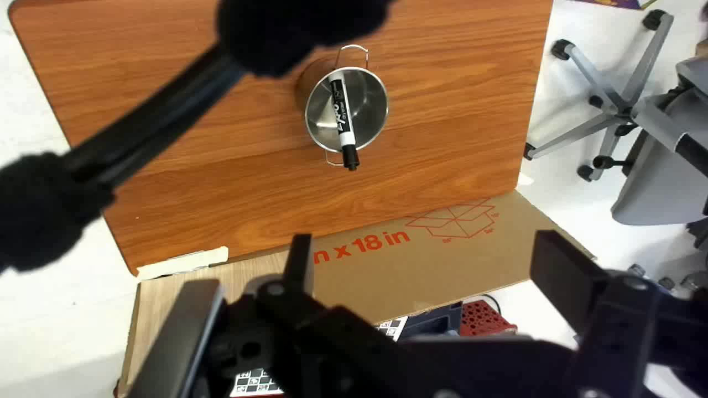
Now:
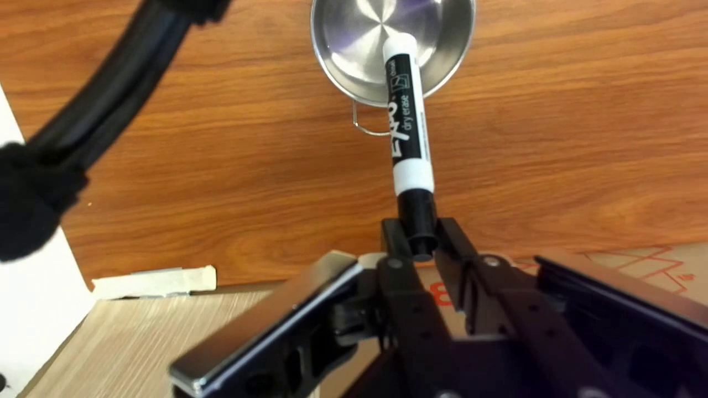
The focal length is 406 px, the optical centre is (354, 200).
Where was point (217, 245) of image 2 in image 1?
[228, 232]
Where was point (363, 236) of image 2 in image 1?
[323, 214]
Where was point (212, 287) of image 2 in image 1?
[225, 259]
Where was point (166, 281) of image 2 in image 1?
[191, 260]
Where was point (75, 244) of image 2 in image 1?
[125, 245]
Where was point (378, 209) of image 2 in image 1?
[332, 197]
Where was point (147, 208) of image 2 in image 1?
[179, 215]
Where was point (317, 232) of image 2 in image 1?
[293, 215]
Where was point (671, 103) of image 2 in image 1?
[485, 124]
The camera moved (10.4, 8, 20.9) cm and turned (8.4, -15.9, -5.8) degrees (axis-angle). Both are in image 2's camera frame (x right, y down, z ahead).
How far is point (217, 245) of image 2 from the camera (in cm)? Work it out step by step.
Match in image 1: (228, 232)
Lens distortion: small
Without the rotation = (228, 232) rotated by (-8.4, 15.9, 5.8) degrees = (338, 283)
Shift in x = 338 - 217 = 121 px
Pixels from centre = 338 - 354 = -16 px
Depth = (focal length · move right - pixels from centre · move ahead) / shift = (406 · 10.4 - (-16) · 20.9) / 121 = (4222.4 - (-334.4)) / 121 = 4556.8 / 121 = 37.7 cm
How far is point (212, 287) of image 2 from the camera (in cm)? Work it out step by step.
Match in image 1: (225, 259)
Lens distortion: small
Without the rotation = (225, 259) rotated by (-8.4, 15.9, 5.8) degrees = (332, 310)
Shift in x = 332 - 212 = 120 px
Pixels from centre = 332 - 354 = -22 px
Depth = (focal length · move right - pixels from centre · move ahead) / shift = (406 · 10.4 - (-22) · 20.9) / 120 = (4222.4 - (-459.8)) / 120 = 4682.2 / 120 = 39.0 cm
